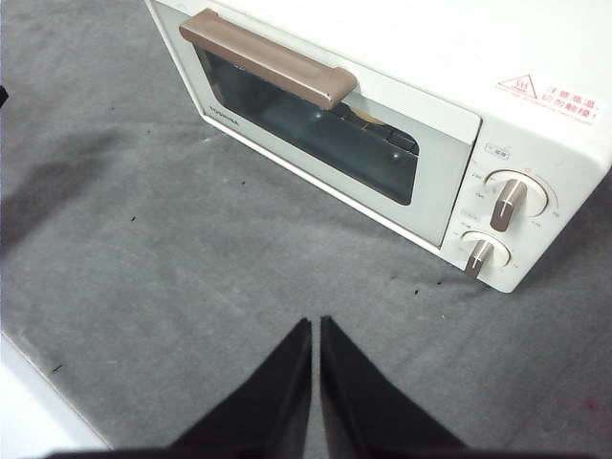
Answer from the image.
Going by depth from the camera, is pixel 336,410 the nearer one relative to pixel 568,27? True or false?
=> True
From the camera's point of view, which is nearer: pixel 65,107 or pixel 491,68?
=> That's pixel 491,68.
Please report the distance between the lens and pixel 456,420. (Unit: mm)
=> It's about 338mm away.
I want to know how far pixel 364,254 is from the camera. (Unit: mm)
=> The depth is 415mm.
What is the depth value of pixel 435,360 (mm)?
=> Close to 361mm.
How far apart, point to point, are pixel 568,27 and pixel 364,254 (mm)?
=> They're about 239mm apart.
